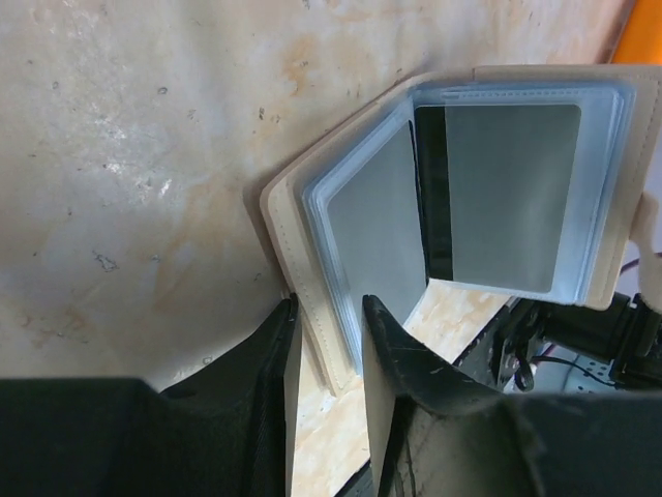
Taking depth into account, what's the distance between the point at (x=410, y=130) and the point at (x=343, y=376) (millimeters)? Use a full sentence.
The distance separating the point at (x=410, y=130) and the point at (x=343, y=376) is roughly 100 millimeters.
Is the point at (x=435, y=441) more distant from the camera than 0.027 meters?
Yes.
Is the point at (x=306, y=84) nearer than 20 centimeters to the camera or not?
Yes.
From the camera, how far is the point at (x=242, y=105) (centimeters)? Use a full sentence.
The depth of the point at (x=242, y=105) is 11.4 centimeters.
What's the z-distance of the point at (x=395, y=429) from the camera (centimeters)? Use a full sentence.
Relative to the camera, the point at (x=395, y=429) sits at a depth of 7.5 centimeters.
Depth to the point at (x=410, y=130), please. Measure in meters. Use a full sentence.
Relative to the camera, the point at (x=410, y=130) sits at a depth of 0.166 meters.
